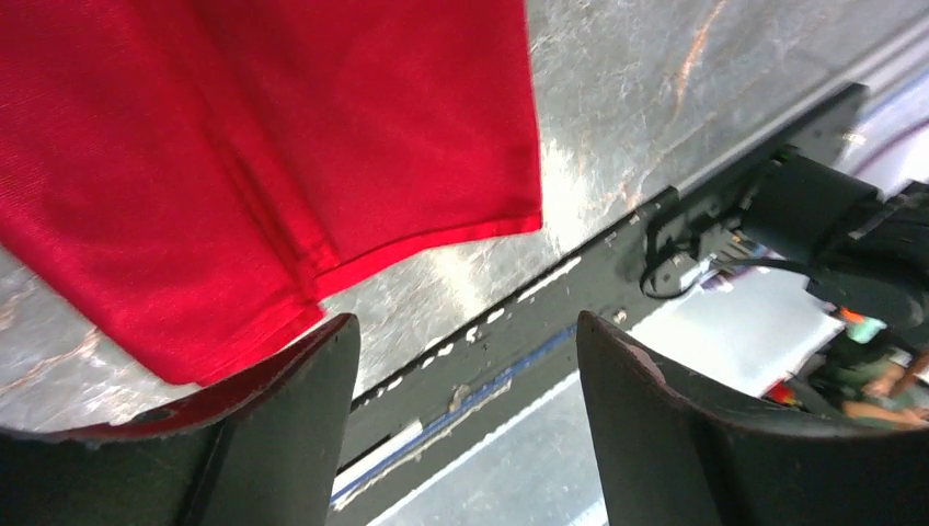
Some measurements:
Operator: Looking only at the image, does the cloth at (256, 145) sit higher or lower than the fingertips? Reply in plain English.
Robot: In the image, the cloth at (256, 145) appears higher than the fingertips.
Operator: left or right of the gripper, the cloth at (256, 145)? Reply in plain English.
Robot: Going by the photo, left.
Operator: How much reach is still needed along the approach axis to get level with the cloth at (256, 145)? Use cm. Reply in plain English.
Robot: The cloth at (256, 145) is 4.4 centimetres ahead.
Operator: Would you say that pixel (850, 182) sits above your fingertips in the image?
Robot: Yes.
